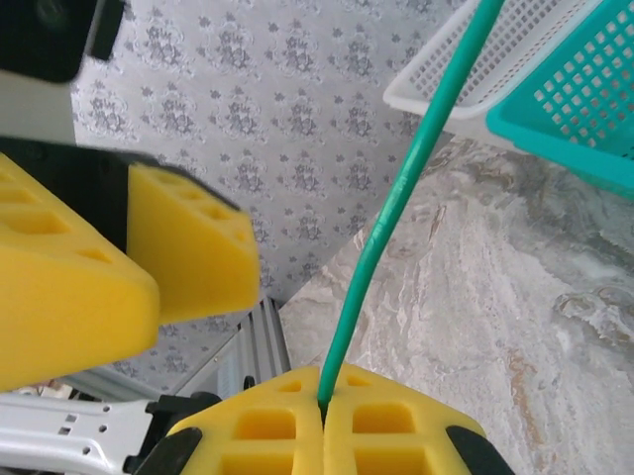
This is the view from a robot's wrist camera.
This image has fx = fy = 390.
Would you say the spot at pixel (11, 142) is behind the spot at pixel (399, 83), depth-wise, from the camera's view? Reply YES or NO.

NO

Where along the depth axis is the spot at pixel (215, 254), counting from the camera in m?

about 0.111 m

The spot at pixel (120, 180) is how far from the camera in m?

about 0.131 m

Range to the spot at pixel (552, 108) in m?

about 0.335 m

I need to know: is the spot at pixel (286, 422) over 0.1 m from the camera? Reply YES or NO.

NO

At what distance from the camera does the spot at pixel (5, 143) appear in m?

about 0.112 m

